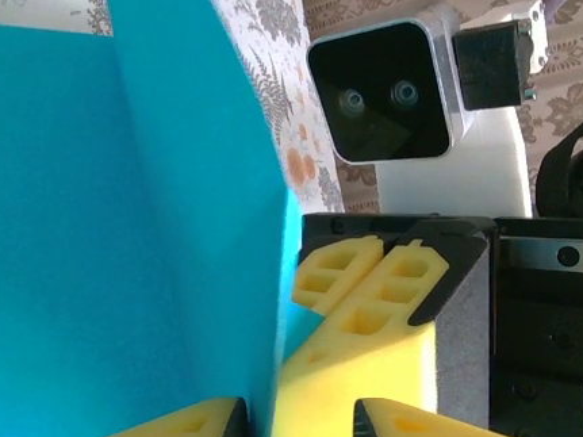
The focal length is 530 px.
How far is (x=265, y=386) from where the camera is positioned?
3.48 inches

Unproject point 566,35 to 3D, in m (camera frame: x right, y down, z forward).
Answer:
(0.323, -0.215, 0.619)

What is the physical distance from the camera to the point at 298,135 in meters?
0.584

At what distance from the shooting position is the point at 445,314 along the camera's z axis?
0.117 meters

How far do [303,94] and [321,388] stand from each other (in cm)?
54.6

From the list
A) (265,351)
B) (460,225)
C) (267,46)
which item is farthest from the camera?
(267,46)

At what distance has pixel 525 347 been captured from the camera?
0.504 feet

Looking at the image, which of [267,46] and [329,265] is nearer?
[329,265]

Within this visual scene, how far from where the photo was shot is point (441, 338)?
0.116m

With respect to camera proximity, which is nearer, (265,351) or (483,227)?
(265,351)

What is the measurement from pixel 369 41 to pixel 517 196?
2.68 inches

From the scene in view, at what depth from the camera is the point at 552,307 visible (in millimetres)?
149

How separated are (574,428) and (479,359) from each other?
0.128ft

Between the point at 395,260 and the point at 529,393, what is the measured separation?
0.058 metres

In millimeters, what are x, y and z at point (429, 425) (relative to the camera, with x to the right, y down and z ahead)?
(20, 30, 76)

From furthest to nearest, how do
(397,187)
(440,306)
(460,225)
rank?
(397,187), (460,225), (440,306)

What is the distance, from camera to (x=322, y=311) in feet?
0.414

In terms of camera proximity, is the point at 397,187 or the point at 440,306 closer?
the point at 440,306

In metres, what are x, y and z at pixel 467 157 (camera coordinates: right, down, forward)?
(0.056, -0.020, 0.169)

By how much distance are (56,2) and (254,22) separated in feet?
0.887

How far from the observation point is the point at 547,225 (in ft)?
0.510

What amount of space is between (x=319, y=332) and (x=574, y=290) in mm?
82

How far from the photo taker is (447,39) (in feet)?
0.483
